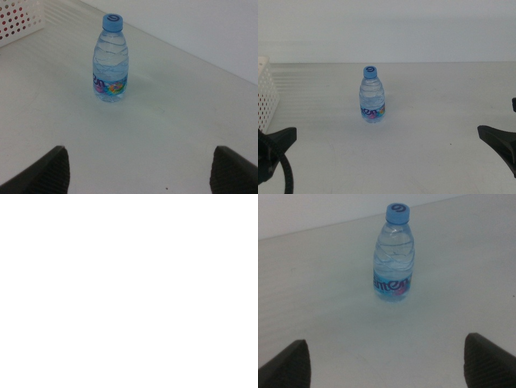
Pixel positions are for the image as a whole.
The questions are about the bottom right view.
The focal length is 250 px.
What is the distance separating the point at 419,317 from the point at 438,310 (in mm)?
37

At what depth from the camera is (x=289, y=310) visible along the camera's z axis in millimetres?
431

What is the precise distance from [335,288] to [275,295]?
0.108m

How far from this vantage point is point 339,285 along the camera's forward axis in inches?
18.64

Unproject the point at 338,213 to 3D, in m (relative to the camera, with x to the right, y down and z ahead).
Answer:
(-0.111, -0.179, 0.588)

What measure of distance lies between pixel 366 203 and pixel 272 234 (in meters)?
0.222

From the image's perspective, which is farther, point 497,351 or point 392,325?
point 392,325

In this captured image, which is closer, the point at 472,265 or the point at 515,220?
the point at 472,265

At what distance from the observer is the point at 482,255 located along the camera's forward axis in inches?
21.19

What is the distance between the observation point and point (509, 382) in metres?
0.084

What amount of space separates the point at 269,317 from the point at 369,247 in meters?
0.246

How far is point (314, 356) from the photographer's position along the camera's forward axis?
0.374 meters

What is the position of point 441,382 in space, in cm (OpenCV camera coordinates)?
(7.4, 12.4, 35.1)

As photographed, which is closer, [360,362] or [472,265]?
[360,362]

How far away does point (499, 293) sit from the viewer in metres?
0.465

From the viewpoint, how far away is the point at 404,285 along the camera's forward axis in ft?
1.368

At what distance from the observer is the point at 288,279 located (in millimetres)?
481
